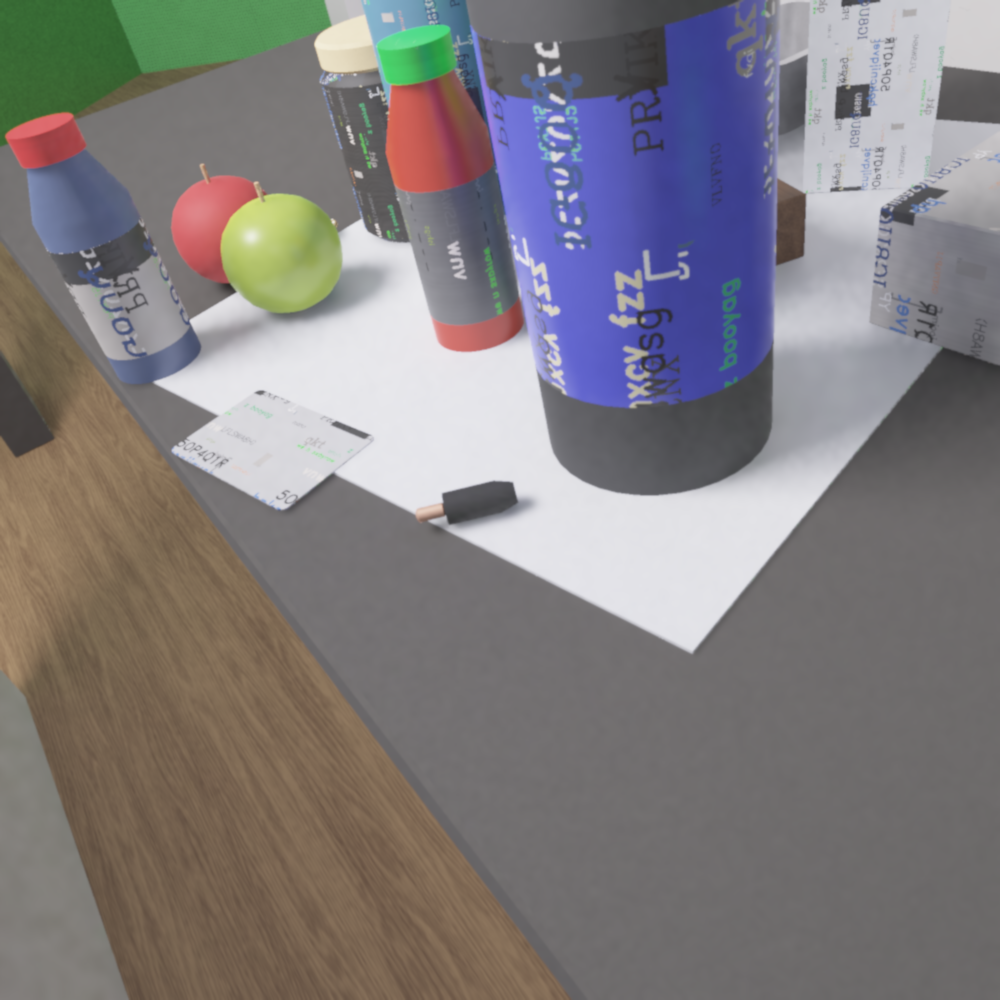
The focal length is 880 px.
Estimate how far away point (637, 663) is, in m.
0.267
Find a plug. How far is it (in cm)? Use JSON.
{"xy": [471, 502], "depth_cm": 32.1}
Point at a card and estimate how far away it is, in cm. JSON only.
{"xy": [272, 448], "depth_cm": 38.9}
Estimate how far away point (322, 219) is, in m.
0.461
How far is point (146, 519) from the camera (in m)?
1.475
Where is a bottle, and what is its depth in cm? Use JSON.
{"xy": [103, 253], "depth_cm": 41.3}
